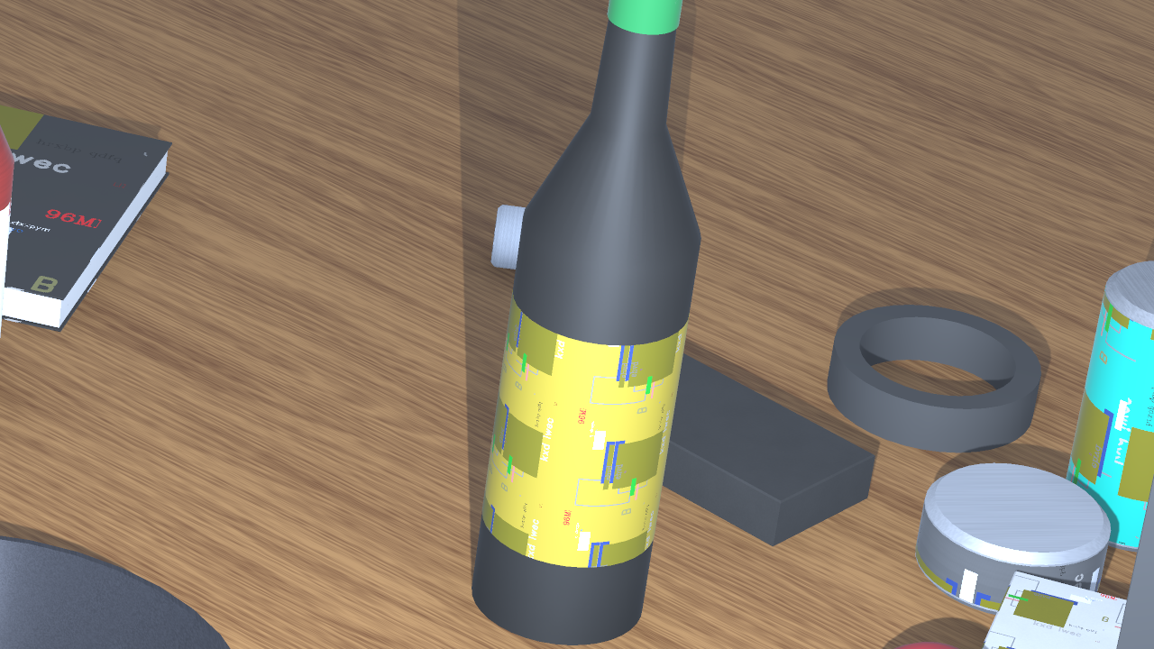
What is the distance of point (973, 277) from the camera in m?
2.48

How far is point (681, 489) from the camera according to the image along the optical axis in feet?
7.36

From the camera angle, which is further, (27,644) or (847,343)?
(847,343)

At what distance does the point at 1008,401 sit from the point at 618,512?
0.29m

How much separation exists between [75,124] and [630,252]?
0.51 metres

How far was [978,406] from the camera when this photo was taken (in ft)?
7.57

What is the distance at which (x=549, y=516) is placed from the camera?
2093 mm

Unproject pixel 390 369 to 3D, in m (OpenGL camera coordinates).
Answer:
(-0.088, -0.021, -2.315)

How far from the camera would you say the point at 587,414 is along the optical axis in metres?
2.07

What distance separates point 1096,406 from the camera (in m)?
2.23

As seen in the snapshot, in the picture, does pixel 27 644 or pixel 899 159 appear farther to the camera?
pixel 899 159

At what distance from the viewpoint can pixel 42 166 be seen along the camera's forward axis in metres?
2.41

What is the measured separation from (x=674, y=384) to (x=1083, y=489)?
258 mm

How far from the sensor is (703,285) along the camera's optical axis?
243.0 cm

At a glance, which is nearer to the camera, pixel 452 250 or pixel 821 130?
pixel 452 250

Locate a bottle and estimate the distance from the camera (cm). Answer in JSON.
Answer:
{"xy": [592, 358], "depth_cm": 205.4}

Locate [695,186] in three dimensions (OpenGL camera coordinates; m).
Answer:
(0.061, 0.071, -2.524)

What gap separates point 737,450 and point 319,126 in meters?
0.39
